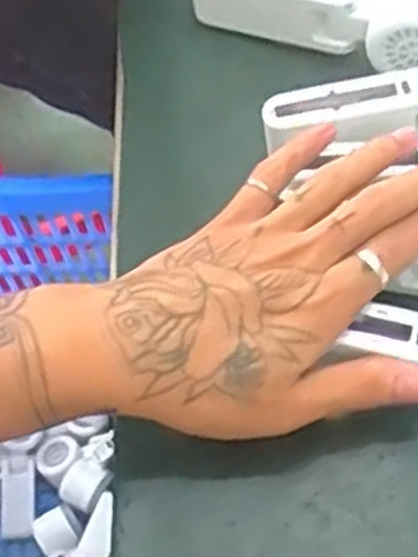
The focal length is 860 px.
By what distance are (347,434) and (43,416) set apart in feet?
0.470

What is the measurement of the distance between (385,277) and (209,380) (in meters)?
0.093

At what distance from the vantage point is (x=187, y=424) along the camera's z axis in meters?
0.364

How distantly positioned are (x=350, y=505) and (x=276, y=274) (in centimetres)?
11.2

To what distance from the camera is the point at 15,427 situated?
35.6cm

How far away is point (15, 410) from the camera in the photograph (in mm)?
351

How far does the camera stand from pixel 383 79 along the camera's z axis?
18.01 inches

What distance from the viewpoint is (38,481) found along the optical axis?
3.749ft

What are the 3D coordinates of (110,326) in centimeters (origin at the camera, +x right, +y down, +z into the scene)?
(-3.9, 2.0, 35.2)

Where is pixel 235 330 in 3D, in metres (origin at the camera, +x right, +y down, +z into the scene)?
(0.011, 0.022, 0.353)

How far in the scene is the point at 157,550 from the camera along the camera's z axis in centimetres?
37.7

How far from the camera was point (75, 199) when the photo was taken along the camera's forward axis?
90.4cm

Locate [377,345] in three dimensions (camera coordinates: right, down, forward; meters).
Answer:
(0.074, 0.030, 0.377)

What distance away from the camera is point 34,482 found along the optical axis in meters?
1.127

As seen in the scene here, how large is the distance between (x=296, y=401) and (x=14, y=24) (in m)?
0.557

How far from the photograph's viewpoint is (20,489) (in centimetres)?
112.1
